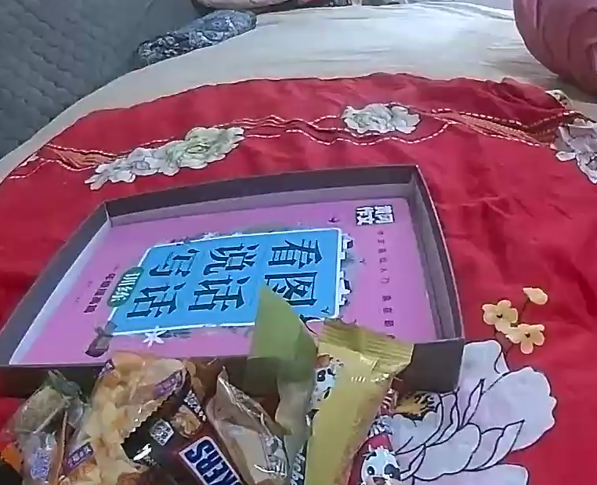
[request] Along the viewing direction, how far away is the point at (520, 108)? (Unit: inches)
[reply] 20.9 in
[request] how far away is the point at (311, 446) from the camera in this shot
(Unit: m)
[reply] 0.170 m
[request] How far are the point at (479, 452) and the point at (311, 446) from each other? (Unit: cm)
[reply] 8.8 cm
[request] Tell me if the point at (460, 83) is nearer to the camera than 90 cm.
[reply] yes
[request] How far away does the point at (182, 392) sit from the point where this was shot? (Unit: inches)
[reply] 7.0 in
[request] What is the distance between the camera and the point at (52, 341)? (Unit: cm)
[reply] 32.1 cm
